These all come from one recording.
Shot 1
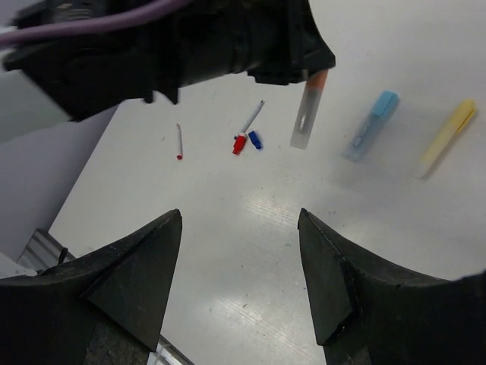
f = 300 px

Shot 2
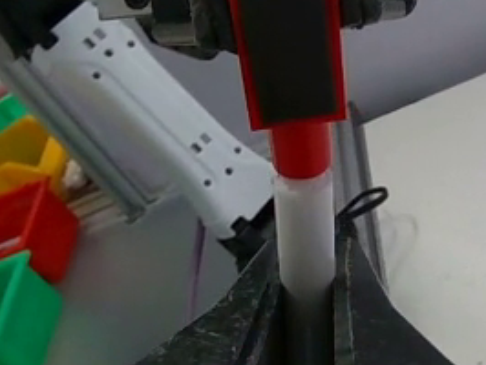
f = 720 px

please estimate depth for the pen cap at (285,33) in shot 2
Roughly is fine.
Around 0.09 meters.
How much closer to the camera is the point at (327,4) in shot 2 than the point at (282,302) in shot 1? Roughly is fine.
0.32 meters.
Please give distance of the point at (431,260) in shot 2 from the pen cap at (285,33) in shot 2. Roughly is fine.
Around 0.57 meters.
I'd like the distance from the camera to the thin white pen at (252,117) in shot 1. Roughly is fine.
Around 0.55 meters.
